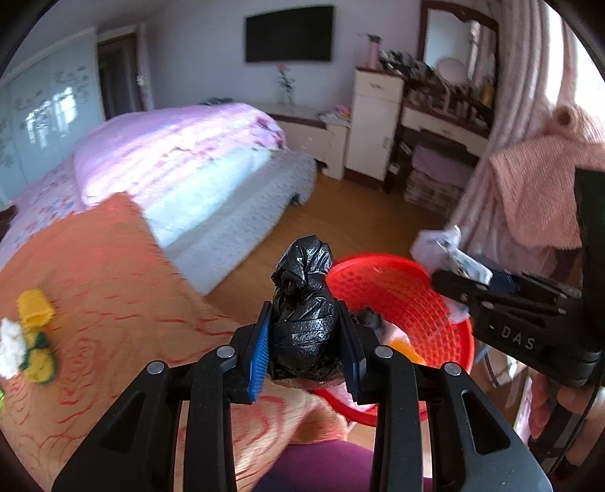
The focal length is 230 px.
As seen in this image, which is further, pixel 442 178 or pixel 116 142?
pixel 442 178

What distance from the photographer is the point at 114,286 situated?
176 millimetres

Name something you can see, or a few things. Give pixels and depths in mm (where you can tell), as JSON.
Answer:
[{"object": "red basket", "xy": [401, 288], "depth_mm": 296}, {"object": "orange bedspread", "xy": [98, 273]}, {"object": "knotted black trash bag", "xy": [304, 318], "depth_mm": 96}]

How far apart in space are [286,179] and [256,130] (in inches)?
10.46

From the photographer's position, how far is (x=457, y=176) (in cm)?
114.8

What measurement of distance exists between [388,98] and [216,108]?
0.906 metres

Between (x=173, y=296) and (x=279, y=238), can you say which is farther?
(x=279, y=238)

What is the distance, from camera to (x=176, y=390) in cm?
6.0

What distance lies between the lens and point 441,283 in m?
0.147

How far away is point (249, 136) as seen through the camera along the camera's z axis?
0.877m

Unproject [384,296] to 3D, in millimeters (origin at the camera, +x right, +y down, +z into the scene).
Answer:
(116, 63, 314)

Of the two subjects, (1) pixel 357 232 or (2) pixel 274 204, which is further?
(1) pixel 357 232

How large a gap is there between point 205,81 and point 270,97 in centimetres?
105.1

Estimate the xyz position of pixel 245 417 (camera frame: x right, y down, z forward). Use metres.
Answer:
(-0.035, 0.103, 0.116)

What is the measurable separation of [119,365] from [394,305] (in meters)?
0.336

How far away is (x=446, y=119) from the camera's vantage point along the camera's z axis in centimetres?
91.7

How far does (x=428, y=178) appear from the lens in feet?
4.088

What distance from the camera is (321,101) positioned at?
1598 mm
